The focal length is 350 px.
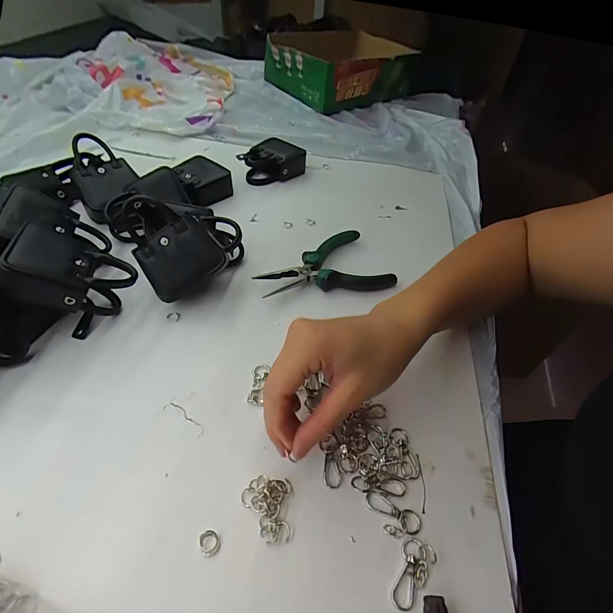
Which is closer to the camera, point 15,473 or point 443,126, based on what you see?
point 15,473

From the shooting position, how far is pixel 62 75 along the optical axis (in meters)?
0.62

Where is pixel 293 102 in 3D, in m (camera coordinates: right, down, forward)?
(-0.028, -0.448, 0.770)

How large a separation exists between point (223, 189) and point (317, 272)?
0.688 feet

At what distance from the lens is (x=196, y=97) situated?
72.0cm

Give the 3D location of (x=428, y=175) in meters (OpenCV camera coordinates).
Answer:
(0.210, -0.226, 0.603)

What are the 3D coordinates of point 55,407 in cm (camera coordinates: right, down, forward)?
(-20.7, 8.3, 28.9)

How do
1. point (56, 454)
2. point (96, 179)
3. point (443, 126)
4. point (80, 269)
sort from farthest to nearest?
1. point (443, 126)
2. point (96, 179)
3. point (80, 269)
4. point (56, 454)

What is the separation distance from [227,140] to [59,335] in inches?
18.32

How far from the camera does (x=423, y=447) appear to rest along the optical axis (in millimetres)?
287

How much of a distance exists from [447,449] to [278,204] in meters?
0.36

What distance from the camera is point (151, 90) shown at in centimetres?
75.5

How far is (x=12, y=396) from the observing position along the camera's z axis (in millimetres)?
291

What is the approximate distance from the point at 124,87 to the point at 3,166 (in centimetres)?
32.2

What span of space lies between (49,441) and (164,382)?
0.09 m

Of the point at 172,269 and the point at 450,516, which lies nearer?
the point at 450,516

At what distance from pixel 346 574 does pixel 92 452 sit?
0.667 feet

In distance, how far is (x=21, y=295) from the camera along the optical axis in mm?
285

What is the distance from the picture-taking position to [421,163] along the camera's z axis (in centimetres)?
62.7

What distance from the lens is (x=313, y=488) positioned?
0.26m

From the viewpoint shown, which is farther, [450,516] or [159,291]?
[159,291]

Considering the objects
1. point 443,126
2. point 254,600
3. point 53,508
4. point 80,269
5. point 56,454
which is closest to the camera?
point 254,600

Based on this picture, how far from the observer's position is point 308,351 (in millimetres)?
225
